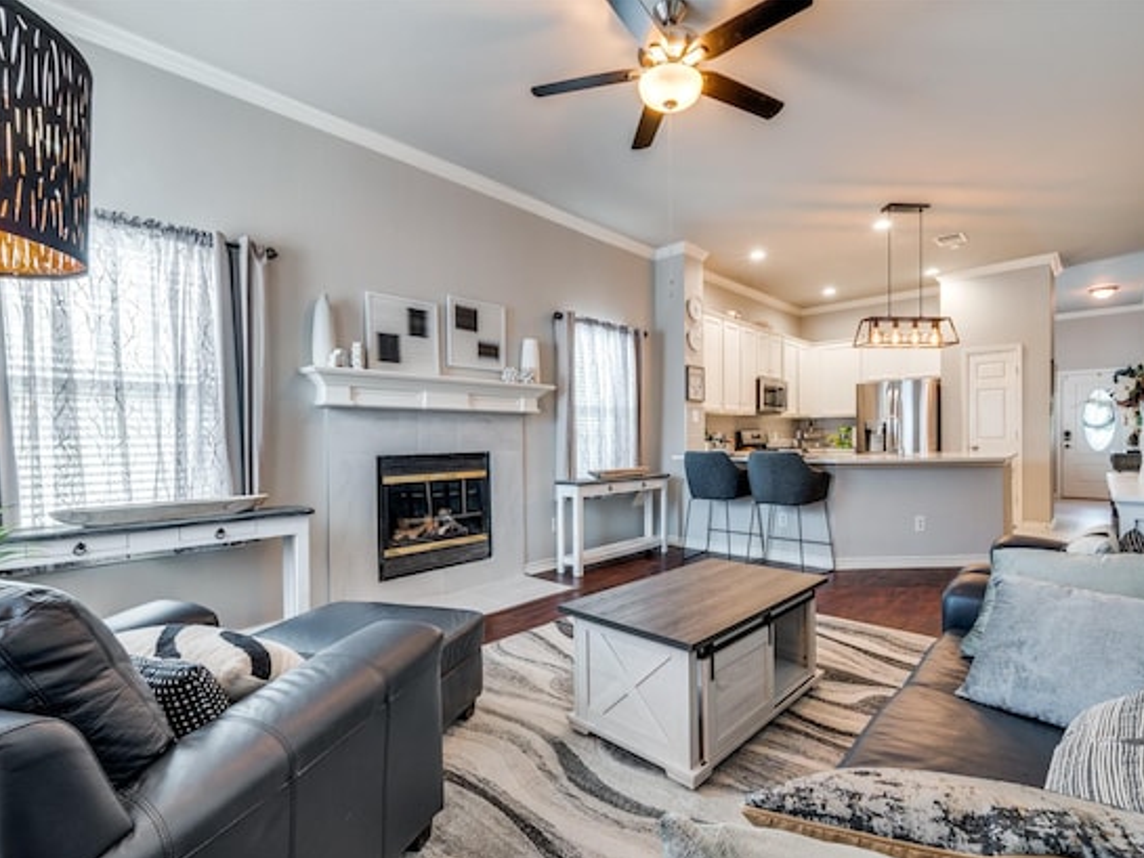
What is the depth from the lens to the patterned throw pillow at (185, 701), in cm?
106.4
